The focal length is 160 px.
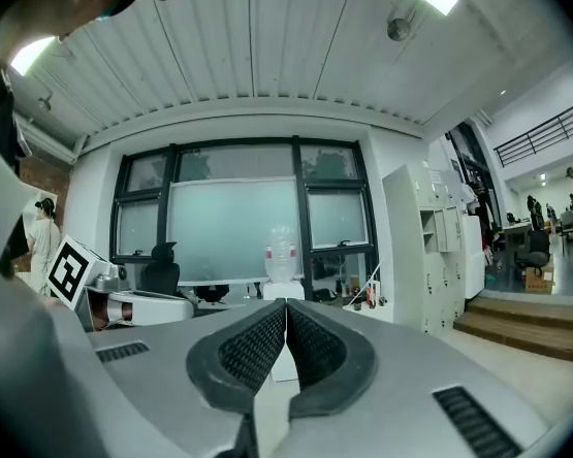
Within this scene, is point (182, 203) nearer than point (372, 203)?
Yes

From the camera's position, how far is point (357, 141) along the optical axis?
6.675 feet

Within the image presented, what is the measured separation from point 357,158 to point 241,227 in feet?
6.216

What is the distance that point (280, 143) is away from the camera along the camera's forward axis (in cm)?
195.5

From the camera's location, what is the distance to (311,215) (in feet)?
6.131

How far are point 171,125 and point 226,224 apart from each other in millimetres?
1451

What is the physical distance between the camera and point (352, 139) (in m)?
2.027

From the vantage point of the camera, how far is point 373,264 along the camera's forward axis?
187.7cm

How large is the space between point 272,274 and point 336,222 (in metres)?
1.104

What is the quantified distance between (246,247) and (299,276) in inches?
27.74

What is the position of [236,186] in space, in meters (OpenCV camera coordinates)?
(-0.606, -0.521, 1.816)

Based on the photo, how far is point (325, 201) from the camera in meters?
1.920

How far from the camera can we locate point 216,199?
1.763 meters

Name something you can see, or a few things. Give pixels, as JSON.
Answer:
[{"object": "large dark-framed window", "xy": [232, 221]}]

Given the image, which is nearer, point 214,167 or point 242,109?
point 242,109

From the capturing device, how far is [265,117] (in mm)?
1596

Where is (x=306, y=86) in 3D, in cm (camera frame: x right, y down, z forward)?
(23.1, -165.4, 140.8)
